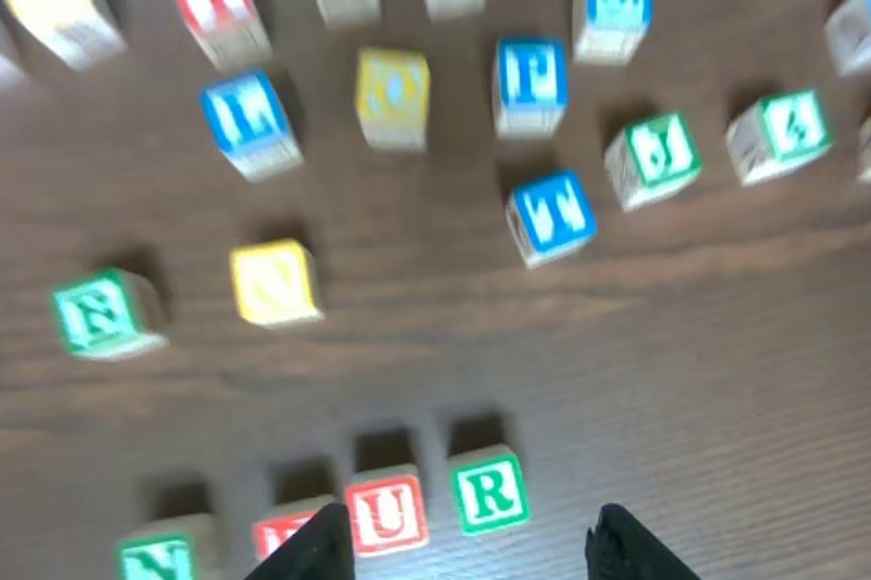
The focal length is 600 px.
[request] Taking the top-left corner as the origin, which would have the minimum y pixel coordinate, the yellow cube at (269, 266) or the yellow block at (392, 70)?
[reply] the yellow block
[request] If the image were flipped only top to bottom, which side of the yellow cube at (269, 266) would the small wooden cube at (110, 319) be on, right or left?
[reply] left
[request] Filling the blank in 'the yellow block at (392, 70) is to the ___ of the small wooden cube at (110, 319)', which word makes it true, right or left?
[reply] right
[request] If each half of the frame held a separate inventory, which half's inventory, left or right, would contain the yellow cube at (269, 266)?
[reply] left
